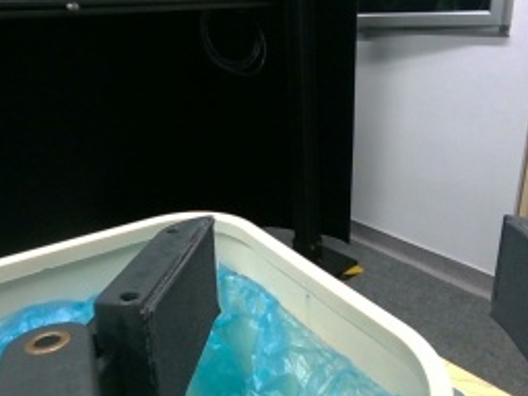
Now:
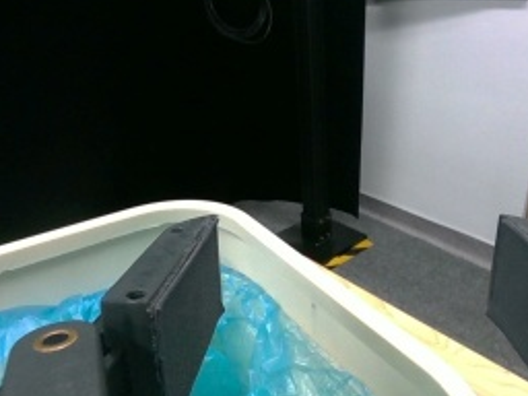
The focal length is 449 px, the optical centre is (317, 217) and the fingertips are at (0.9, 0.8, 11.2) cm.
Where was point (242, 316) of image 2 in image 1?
[245, 312]
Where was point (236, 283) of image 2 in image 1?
[240, 283]
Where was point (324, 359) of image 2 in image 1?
[317, 341]
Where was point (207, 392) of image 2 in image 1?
[213, 380]
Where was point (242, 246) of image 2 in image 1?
[245, 250]
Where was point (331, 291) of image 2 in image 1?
[324, 282]
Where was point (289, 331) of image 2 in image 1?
[287, 320]
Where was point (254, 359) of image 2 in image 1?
[256, 346]
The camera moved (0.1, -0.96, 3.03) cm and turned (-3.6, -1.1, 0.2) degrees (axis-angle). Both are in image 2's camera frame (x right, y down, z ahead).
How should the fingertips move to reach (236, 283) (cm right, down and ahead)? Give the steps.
Same point in image 1: (240, 283)
Lens distortion: small
Without the rotation = (240, 283) rotated by (3.6, 1.1, -0.2) degrees = (250, 254)
Disparity in y = 254 − 283 = -29 px
Pixels from centre = 254 − 217 = 37 px
Depth = (focal length × move down − pixels from centre × move ahead) ÷ disparity = (449 × (-0.96) − 37 × 3.03) ÷ (-29) = (-431.04 − 112.11) ÷ (-29) = -543.15 ÷ (-29) = 18.7 cm
Right of the camera = (x − centre x) × depth ÷ focal length = (236 − 317) × 18.7 ÷ 449 = -3.4 cm
Down from the camera = (y − centre y) × depth ÷ focal length = (283 − 217) × 18.7 ÷ 449 = 2.7 cm
From the fingertips = (right, down, depth) − fingertips = (-3.4, 2.7, 18.7) − (0.9, 0.8, 11.2) = (-4.3, 1.9, 7.5) cm
Between the fingers? no
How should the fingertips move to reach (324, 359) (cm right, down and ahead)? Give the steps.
Same point in image 1: (317, 341)
Lens distortion: small
Without the rotation = (317, 341) rotated by (3.6, 1.1, -0.2) degrees = (326, 311)
Disparity in y = 311 − 359 = -48 px
Pixels from centre = 311 − 217 = 94 px
Depth = (focal length × move down − pixels from centre × move ahead) ÷ disparity = (449 × (-0.96) − 94 × 3.03) ÷ (-48) = (-431.04 − 284.82) ÷ (-48) = -715.86 ÷ (-48) = 14.9 cm
Right of the camera = (x − centre x) × depth ÷ focal length = (324 − 317) × 14.9 ÷ 449 = 0.2 cm
Down from the camera = (y − centre y) × depth ÷ focal length = (359 − 217) × 14.9 ÷ 449 = 4.7 cm
From the fingertips = (right, down, depth) − fingertips = (0.2, 4.7, 14.9) − (0.9, 0.8, 11.2) = (-0.7, 3.9, 3.7) cm
Between the fingers? no
